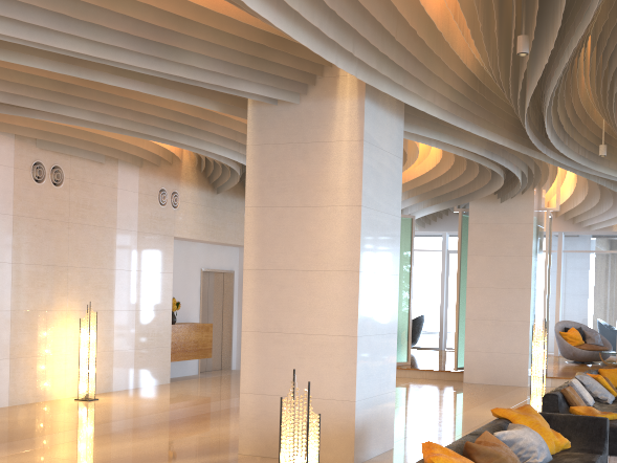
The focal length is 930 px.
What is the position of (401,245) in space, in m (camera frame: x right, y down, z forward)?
(1.97, 0.31, 19.71)

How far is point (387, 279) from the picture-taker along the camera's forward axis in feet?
31.7

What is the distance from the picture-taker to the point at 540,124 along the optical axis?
37.2 feet

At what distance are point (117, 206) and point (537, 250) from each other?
8.31 meters

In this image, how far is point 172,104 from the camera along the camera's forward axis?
1102cm

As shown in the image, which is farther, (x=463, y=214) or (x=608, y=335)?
(x=608, y=335)

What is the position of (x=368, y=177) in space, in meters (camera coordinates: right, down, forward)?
(0.58, -0.52, 9.10)

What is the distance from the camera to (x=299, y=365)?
9061 millimetres

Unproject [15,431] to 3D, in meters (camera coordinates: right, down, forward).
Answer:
(-3.32, 2.25, 10.33)

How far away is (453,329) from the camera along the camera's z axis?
26009 mm

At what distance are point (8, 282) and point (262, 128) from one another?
5056 mm

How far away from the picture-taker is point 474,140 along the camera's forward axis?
11.8 meters

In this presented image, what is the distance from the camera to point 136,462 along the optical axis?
8642 mm

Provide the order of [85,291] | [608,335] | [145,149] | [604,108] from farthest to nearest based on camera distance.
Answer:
[608,335]
[145,149]
[85,291]
[604,108]

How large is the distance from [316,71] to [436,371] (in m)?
10.7

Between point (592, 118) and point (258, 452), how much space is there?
5.96 m

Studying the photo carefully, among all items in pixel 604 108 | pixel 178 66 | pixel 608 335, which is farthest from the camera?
pixel 608 335

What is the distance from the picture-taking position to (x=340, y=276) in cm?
896

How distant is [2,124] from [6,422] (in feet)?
13.1

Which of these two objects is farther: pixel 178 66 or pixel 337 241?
pixel 337 241

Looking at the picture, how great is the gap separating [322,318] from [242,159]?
5016 mm

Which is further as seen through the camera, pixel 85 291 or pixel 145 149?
pixel 145 149

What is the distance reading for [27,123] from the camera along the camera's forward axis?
1247 cm
